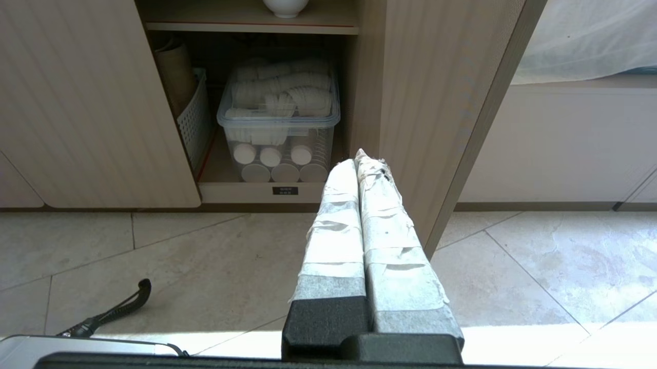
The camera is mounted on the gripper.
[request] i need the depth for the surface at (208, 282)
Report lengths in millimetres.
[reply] The depth is 815mm.
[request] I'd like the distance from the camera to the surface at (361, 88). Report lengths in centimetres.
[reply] Roughly 67.4cm from the viewpoint.
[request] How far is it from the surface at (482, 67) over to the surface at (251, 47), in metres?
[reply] Best guess: 0.981m.
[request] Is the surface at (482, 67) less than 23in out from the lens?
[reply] Yes.
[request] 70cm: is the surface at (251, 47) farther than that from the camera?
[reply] Yes.
